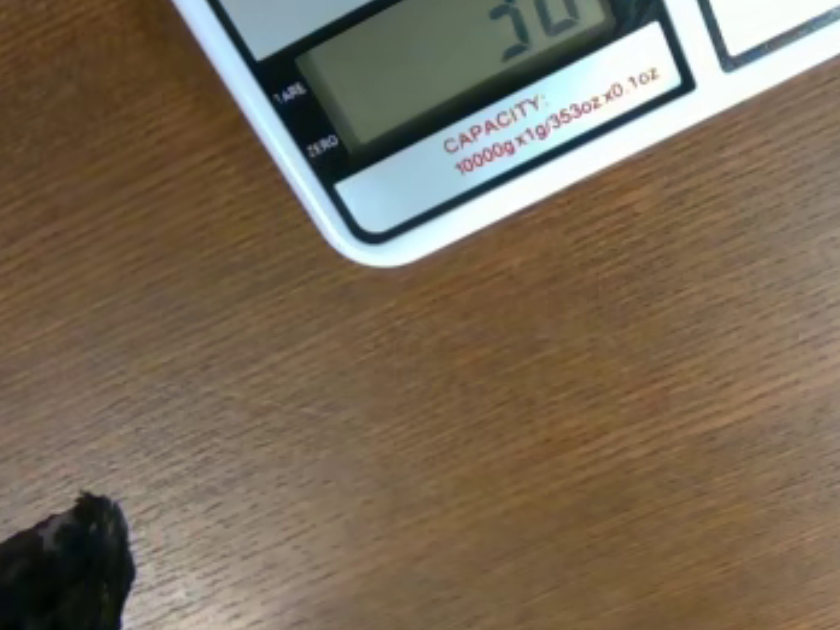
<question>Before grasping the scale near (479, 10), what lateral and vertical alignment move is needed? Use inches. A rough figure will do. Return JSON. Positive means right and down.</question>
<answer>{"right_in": 0, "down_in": -2}</answer>
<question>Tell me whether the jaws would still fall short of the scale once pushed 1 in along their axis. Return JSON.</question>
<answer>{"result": true}</answer>
